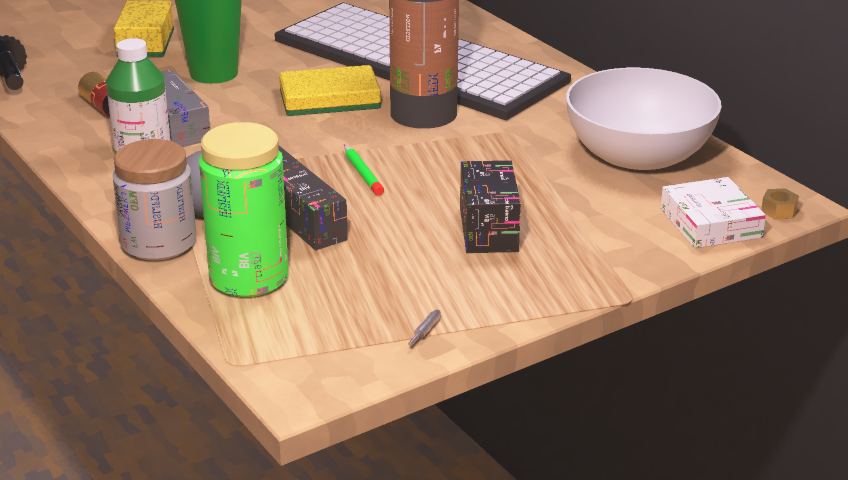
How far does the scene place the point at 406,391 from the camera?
1.231m

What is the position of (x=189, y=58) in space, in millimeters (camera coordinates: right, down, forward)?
(-277, -214, 1737)

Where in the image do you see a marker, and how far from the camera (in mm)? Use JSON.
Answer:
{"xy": [364, 171], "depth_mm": 1534}

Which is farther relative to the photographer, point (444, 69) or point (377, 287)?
point (444, 69)

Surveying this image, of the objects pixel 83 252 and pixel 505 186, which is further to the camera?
pixel 83 252

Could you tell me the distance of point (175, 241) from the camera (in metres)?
1.392

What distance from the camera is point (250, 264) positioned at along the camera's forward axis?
1323 millimetres

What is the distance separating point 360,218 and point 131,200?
23.4 cm

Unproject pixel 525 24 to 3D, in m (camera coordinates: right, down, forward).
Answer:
(0.142, -0.301, 2.057)

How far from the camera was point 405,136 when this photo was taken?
64.10 inches

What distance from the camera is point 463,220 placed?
1439 millimetres

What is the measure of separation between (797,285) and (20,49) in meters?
0.962

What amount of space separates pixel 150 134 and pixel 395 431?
1133mm

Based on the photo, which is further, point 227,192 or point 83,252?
point 83,252

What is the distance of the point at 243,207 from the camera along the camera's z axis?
1292 mm

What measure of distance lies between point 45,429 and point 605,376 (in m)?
1.023

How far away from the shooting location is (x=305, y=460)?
2.492 meters

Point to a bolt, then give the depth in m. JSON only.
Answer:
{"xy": [12, 61], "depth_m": 1.720}

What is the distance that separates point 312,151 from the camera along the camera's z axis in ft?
5.239
